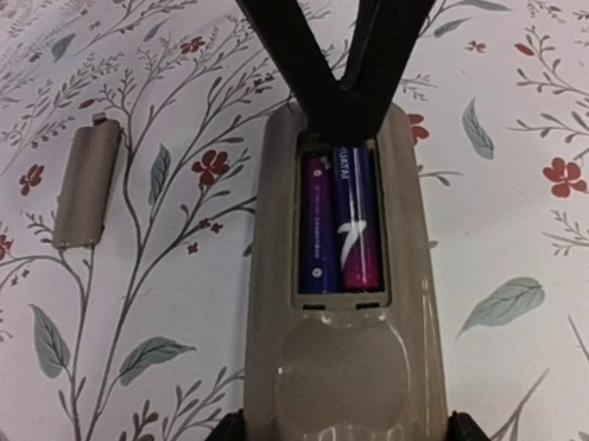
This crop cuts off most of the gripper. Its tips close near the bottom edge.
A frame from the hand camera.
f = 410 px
**how far ahead of the gripper tips is the battery at pixel <353, 174> along its axis**
4.2 cm

**Distance and direction, both horizontal and vertical, from the gripper's aim to the battery at pixel <353, 174>?**
right by 0.2 cm / up by 5.3 cm

**Find the left/right offset of the flowery cloth at pixel <107, 347> relative to the tips of the gripper.**
left by 7.7 cm

**Determine the vertical component, in the gripper camera image, of the flowery cloth at pixel <107, 347>'s offset from the gripper's pointing line.**
up by 0.5 cm

